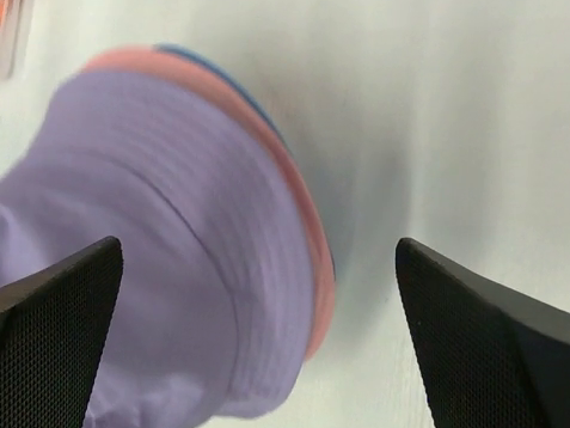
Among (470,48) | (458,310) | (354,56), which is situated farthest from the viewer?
(354,56)

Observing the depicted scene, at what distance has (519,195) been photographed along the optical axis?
1.061 ft

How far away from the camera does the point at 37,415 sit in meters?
0.094

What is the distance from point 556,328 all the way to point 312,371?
0.327 meters

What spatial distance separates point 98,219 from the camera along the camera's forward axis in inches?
7.95

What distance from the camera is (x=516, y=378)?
3.23 inches

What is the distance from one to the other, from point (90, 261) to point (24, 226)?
9.7 centimetres

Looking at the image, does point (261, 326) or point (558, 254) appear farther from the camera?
point (558, 254)

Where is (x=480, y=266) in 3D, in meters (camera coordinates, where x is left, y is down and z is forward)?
(-0.136, 0.036, 0.333)

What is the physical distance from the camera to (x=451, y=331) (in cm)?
10.9

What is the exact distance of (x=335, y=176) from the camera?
1.270ft

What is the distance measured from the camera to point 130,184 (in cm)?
21.5

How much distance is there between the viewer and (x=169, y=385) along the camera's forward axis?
20.2 cm

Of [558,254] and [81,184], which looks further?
[558,254]

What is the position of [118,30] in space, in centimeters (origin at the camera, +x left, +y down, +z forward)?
(19.3, -21.3, 52.3)

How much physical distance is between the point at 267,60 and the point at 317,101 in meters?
0.068

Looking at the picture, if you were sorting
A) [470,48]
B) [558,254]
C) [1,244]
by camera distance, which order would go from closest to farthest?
[1,244]
[558,254]
[470,48]

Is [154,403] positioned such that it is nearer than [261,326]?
Yes

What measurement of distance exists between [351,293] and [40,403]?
300 millimetres

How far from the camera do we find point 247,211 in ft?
0.758

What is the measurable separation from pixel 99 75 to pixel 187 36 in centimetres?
25.1

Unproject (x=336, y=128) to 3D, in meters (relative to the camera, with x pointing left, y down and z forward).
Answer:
(-0.042, -0.071, 0.389)

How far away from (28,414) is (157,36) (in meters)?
0.474
